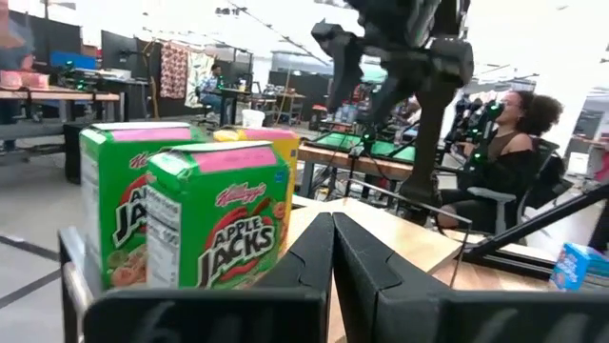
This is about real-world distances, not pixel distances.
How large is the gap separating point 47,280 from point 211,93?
4.195m

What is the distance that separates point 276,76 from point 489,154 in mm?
4047

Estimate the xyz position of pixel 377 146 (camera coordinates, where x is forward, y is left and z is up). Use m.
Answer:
(2.005, -0.459, 0.184)

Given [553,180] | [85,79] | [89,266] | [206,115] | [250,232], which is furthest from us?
[206,115]

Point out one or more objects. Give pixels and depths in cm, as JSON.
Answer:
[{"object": "green boxes", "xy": [219, 224], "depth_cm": 17.0}]

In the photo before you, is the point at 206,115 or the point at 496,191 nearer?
the point at 496,191

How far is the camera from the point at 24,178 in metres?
2.830

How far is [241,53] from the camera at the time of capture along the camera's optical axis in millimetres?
5126

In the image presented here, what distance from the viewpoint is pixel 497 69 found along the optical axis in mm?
4232

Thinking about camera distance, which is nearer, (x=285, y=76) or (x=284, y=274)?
(x=284, y=274)

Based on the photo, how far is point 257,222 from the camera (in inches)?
7.57

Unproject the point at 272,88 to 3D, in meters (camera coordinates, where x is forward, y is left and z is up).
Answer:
(5.213, 0.573, 1.459)

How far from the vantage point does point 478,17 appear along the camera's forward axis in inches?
160.92

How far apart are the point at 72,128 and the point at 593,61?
19.334 feet

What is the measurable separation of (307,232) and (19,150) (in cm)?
430.9

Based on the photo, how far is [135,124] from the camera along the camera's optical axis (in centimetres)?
21.7

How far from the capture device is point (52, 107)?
11.739 feet

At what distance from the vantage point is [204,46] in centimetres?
506.9
